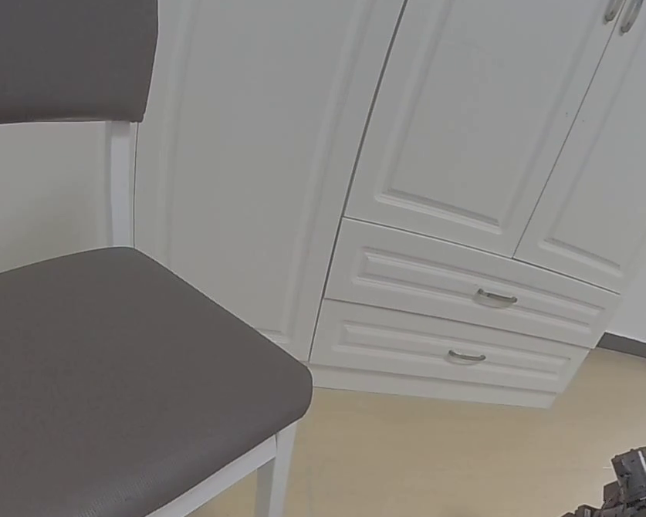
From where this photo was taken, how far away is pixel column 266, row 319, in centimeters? 90.5 cm.
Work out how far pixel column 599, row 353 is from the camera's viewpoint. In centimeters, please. 163.7 cm.
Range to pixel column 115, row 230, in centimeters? 54.3 cm.
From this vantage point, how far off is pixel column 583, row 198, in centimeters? 81.9 cm.
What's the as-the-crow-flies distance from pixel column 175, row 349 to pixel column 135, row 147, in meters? 0.540 m.
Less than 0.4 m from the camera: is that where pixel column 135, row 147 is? Nope.
